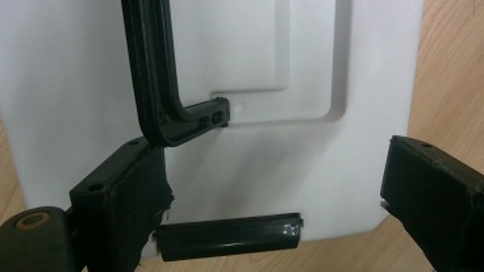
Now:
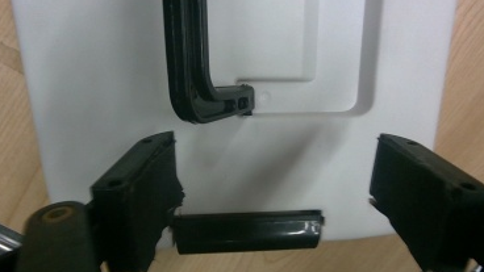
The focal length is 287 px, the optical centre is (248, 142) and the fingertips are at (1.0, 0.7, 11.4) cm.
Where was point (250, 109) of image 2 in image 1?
[225, 121]
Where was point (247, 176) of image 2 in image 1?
[228, 184]
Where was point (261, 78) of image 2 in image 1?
[235, 90]
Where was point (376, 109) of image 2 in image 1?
[350, 114]
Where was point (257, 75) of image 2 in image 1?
[230, 87]
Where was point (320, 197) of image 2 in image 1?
[298, 201]
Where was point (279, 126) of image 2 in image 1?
[256, 135]
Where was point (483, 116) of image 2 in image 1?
[453, 113]
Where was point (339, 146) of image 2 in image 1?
[316, 151]
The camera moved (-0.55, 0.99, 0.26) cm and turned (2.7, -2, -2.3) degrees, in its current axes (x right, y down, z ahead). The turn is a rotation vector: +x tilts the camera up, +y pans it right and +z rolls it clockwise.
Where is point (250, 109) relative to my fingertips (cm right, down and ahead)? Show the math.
Match in image 1: (225, 121)
Lens distortion: small
Without the rotation = (225, 121) rotated by (-2.7, 2, 2.3) degrees = (236, 134)
Parallax in y = 134 - 109 = 25 px
Pixels from centre = 134 - 142 = -8 px
Depth = (focal length · move down - pixels from centre · move ahead) / parallax = (287 · 0.99 - (-8) · 0.26) / 25 = (284.13 - (-2.08)) / 25 = 286.21 / 25 = 11.4 cm
Right of the camera = (x - centre x) · depth / focal length = (250 - 248) · 11.4 / 287 = 0.1 cm
Down from the camera = (y - centre y) · depth / focal length = (109 - 142) · 11.4 / 287 = -1.3 cm
From the fingertips = (right, down, depth) - fingertips = (0.1, -1.3, 11.4) - (1.0, 0.7, 11.4) = (-0.9, -2.0, 0.0) cm
Would the fingertips close on that exact spot? no
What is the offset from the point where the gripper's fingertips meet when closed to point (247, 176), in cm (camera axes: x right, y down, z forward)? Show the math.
Match in image 1: (228, 184)
Lens distortion: small
Without the rotation = (228, 184) rotated by (-2.7, 2, 2.3) degrees = (236, 197)
Parallax in y = 197 - 176 = 21 px
Pixels from centre = 197 - 142 = 55 px
Depth = (focal length · move down - pixels from centre · move ahead) / parallax = (287 · 0.99 - 55 · 0.26) / 21 = (284.13 - 14.3) / 21 = 269.83 / 21 = 12.8 cm
Right of the camera = (x - centre x) · depth / focal length = (247 - 248) · 12.8 / 287 = 0.0 cm
Down from the camera = (y - centre y) · depth / focal length = (176 - 142) · 12.8 / 287 = 1.5 cm
From the fingertips = (right, down, depth) - fingertips = (0.0, 1.5, 12.8) - (1.0, 0.7, 11.4) = (-1.0, 0.8, 1.4) cm
Would the fingertips close on that exact spot? maybe
